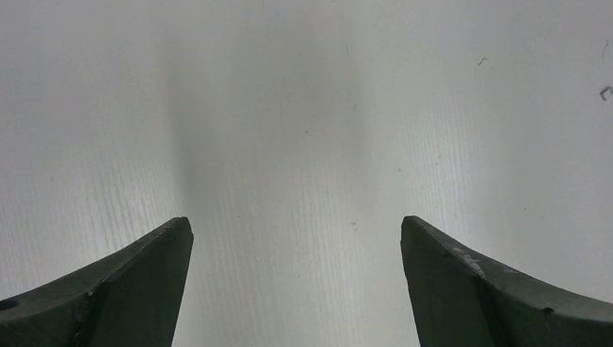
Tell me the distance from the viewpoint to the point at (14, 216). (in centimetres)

Approx. 26.1 centimetres

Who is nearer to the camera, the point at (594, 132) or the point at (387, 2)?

The point at (387, 2)

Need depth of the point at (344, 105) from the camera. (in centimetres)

Approx. 31.7 centimetres

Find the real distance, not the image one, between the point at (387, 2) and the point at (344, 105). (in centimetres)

Approx. 9.0 centimetres

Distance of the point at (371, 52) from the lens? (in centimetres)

Approx. 32.2 centimetres

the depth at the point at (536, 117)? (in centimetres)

Approx. 36.4 centimetres

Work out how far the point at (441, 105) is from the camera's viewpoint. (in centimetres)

Approx. 33.9 centimetres

